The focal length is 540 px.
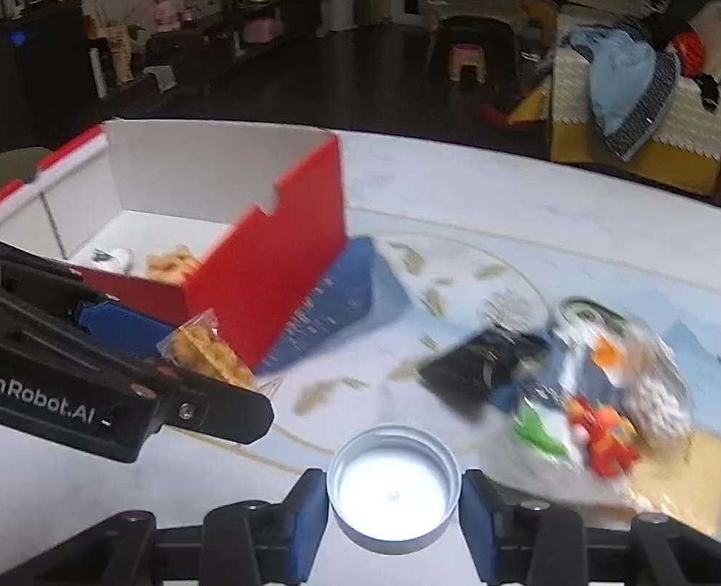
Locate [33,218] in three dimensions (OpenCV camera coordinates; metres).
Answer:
(-0.312, -0.079, 0.451)

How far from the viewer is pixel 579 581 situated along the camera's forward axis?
6.4 cm

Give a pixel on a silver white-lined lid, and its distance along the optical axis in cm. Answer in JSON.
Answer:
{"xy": [395, 487], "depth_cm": 13.9}

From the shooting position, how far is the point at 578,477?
0.238 metres

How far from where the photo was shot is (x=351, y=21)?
439.1 cm

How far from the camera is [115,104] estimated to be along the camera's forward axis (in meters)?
2.372

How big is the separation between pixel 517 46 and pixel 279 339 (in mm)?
3174

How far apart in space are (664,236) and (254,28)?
359.5 centimetres

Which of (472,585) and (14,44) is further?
(14,44)

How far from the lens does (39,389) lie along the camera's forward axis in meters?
0.107

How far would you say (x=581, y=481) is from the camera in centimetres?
23.8

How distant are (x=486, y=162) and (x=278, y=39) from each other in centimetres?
354.1

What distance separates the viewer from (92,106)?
2.206m

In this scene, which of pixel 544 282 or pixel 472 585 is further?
pixel 544 282

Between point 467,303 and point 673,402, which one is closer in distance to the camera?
point 673,402

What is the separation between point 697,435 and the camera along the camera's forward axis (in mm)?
275

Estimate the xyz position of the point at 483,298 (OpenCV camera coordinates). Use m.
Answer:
(0.097, 0.004, 0.425)

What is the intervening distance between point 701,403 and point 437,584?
0.232 meters
